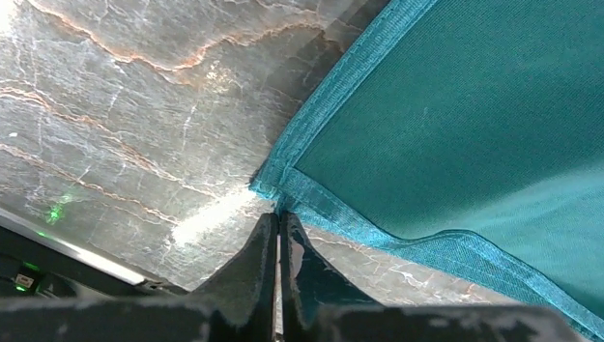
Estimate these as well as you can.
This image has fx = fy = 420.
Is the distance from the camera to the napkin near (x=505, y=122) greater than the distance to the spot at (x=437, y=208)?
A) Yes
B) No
B) No
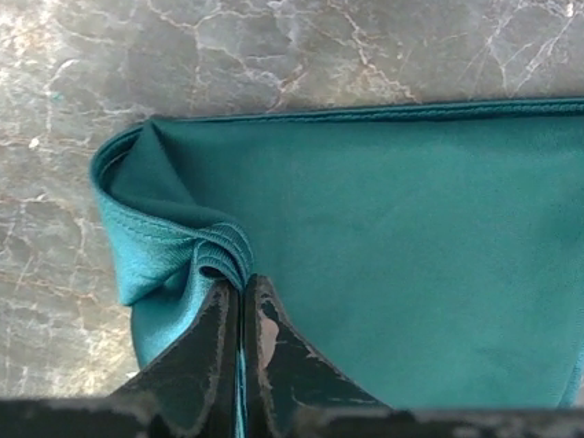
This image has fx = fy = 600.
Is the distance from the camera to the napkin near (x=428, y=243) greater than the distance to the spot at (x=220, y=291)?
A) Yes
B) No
A) Yes
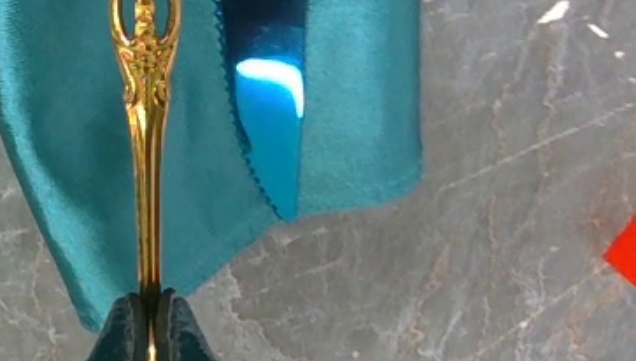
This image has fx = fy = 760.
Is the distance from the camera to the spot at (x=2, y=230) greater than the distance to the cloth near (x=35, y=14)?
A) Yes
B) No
A) Yes
